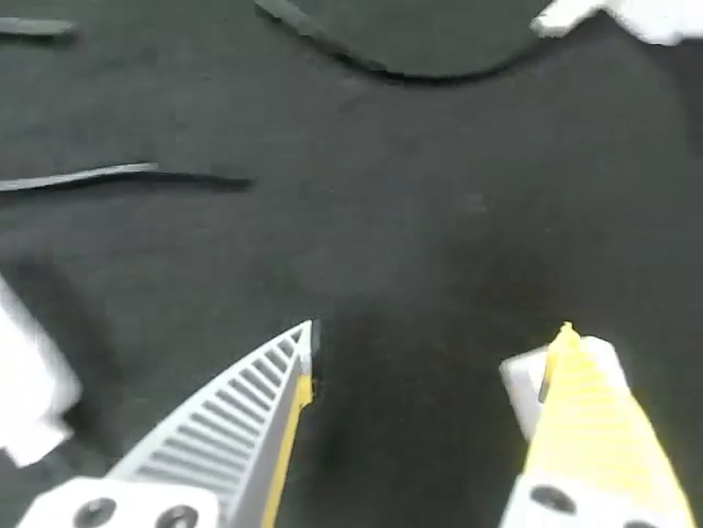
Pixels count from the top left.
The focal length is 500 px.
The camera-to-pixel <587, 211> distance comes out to 199mm.
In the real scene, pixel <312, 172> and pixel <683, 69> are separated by 182mm, point to point.
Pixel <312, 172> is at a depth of 178mm.
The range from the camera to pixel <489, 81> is 202mm.
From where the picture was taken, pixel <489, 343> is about 178mm away.
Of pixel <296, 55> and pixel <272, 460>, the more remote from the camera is pixel <296, 55>.
